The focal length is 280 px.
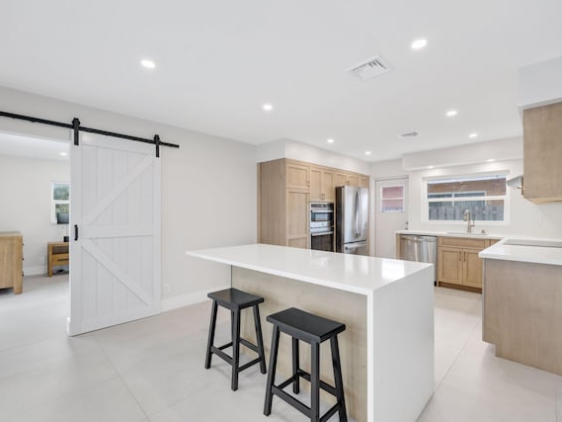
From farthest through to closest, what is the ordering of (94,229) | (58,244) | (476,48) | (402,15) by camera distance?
1. (58,244)
2. (94,229)
3. (476,48)
4. (402,15)

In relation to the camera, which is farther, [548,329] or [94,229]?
[94,229]

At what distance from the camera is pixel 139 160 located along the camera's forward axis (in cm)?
350

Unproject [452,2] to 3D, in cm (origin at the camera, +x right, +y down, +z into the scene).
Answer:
(96, -117, 162)

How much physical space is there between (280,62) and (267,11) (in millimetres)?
588

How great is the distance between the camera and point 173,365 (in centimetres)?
241

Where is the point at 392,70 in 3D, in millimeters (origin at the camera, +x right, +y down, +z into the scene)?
(921, -1164, 2377)

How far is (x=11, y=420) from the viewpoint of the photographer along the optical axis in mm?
1723

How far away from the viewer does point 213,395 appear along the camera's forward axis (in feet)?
6.64

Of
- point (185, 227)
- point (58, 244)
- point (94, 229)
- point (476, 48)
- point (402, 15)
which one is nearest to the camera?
point (402, 15)

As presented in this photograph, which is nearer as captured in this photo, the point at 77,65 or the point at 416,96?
the point at 77,65

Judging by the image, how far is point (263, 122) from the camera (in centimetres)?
371

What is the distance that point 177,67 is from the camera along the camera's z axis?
230 cm

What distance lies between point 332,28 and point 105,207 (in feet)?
9.75

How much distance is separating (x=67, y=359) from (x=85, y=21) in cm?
273

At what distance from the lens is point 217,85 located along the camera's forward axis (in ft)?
8.66

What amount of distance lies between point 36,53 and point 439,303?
525 cm

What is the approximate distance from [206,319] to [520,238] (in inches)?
179

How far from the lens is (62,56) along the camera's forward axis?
2.10 metres

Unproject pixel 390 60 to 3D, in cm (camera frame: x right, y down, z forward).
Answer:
(85, -117, 223)

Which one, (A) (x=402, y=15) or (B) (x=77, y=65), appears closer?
(A) (x=402, y=15)

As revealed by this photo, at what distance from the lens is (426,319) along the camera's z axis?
193 centimetres

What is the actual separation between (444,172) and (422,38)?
426 centimetres
